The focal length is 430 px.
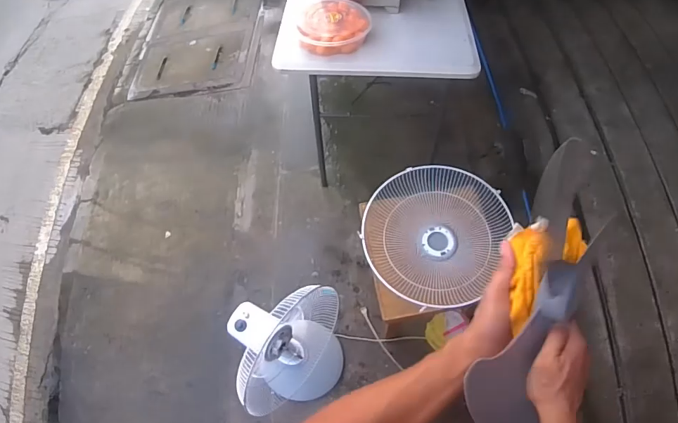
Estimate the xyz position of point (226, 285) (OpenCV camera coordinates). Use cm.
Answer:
(-44.6, 30.2, 167.3)

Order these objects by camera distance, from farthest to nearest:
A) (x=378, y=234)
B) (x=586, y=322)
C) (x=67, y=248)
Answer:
(x=67, y=248)
(x=586, y=322)
(x=378, y=234)

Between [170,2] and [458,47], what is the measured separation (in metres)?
2.44

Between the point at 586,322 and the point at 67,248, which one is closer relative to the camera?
the point at 586,322

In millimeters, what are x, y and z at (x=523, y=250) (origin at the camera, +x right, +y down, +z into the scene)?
(206, 49, 456)

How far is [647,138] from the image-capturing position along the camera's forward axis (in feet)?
5.29

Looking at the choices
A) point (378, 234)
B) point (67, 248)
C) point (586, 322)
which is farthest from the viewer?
point (67, 248)

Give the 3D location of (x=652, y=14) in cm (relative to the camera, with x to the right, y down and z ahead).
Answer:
(195.7, -116.6, 196.5)

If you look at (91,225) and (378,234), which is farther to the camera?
(91,225)

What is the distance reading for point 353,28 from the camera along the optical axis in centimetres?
113.7

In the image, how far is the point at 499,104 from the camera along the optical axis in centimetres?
189.6

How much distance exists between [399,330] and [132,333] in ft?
3.46

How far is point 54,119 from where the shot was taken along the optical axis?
2275 millimetres

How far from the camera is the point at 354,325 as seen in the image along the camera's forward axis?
1539 millimetres

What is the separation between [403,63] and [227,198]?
3.319ft

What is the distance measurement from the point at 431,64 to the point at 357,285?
847 mm

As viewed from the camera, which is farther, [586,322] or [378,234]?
[586,322]

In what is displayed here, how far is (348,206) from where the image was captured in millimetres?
1729

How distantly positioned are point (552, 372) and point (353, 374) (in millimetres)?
1157

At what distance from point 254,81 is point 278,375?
1476mm

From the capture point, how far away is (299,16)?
119.8 cm

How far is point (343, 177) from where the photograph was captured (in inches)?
71.29

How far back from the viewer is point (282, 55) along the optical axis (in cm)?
115.6
